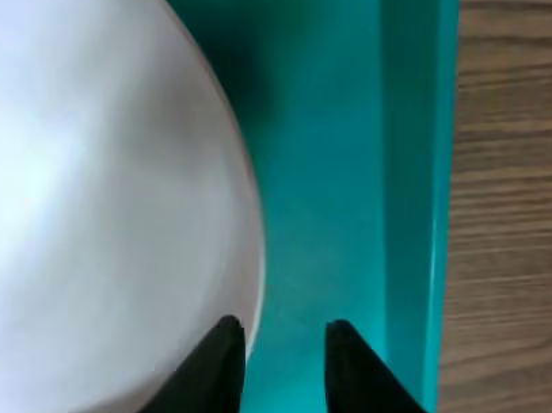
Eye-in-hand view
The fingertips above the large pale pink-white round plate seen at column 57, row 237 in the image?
No.

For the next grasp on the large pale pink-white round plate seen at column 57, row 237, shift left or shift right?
Should be left.

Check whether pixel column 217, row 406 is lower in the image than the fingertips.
Yes.

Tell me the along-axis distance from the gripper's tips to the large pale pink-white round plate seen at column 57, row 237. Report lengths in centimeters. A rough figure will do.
Approx. 5 centimeters.

